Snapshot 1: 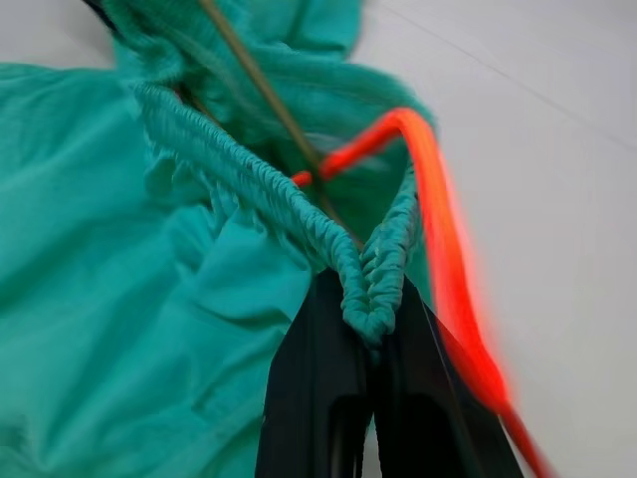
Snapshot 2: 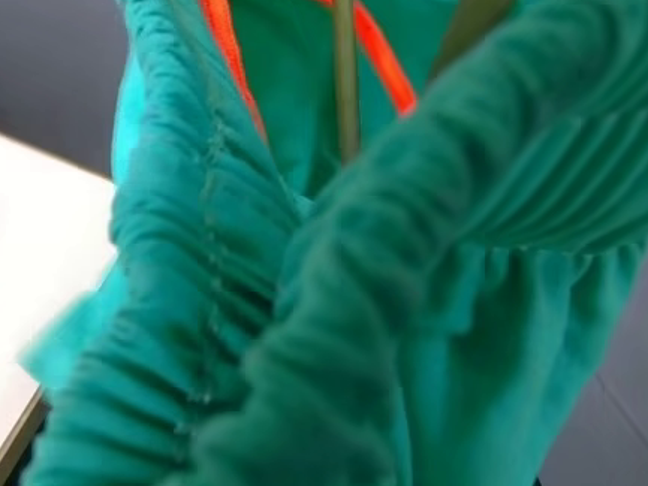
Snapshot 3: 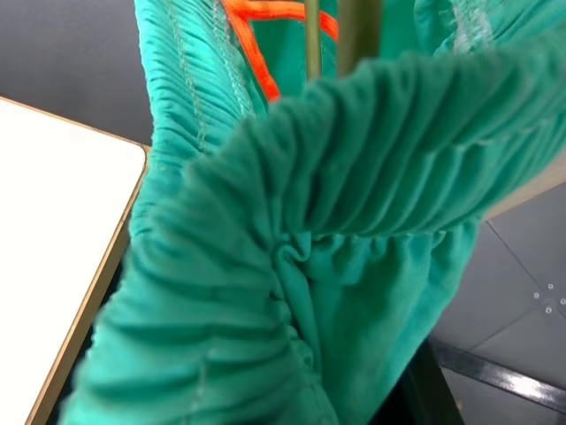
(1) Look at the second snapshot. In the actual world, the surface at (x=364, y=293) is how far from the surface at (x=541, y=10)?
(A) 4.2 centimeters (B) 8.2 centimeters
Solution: (A)
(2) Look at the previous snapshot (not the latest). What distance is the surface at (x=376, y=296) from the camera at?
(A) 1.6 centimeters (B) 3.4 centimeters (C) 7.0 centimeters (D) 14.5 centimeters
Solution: (C)
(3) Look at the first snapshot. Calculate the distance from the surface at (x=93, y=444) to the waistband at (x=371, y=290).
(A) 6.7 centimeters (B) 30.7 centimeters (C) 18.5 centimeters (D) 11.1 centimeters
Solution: (D)
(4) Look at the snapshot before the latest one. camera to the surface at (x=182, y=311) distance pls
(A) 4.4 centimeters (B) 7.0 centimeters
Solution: (B)
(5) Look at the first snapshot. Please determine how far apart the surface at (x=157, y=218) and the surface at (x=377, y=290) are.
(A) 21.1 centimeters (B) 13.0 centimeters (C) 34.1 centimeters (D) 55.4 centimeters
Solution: (B)
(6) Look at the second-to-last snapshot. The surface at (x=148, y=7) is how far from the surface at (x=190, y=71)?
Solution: 1.7 centimeters
